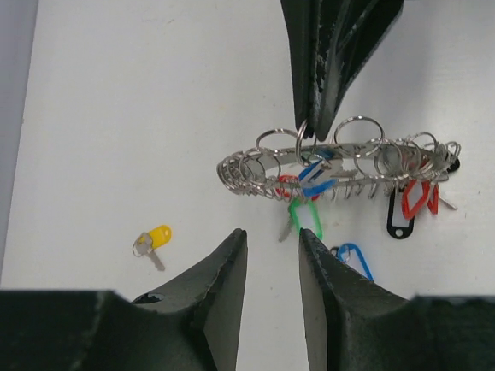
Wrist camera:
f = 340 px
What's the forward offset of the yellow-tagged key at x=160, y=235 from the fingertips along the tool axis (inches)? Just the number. 5.3
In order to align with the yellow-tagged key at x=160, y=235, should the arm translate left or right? left
